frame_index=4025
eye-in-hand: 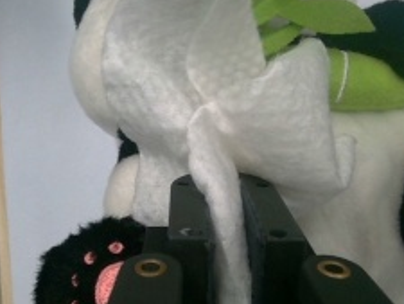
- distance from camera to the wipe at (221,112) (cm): 9
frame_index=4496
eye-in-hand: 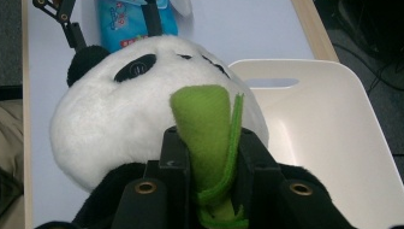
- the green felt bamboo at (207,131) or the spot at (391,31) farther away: spot at (391,31)
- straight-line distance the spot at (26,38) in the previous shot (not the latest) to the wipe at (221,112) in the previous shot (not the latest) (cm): 24
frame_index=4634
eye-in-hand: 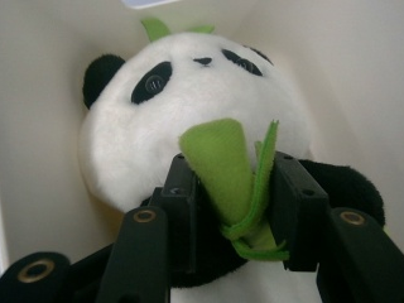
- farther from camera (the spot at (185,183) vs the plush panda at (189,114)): plush panda at (189,114)
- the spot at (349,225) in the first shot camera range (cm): 10
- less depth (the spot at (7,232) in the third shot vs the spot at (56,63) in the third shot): spot at (7,232) in the third shot
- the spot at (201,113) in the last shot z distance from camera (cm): 11
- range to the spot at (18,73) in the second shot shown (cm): 106
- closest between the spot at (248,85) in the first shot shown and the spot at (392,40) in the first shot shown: spot at (248,85) in the first shot shown
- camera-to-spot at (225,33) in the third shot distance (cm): 21
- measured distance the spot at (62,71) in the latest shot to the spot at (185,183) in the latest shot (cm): 11
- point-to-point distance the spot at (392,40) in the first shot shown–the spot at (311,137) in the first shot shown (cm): 6
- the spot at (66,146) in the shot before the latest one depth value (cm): 11
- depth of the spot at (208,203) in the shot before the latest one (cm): 9
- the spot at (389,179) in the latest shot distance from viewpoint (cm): 16
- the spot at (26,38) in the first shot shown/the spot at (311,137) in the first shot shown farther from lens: spot at (26,38) in the first shot shown
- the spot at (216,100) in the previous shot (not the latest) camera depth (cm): 9
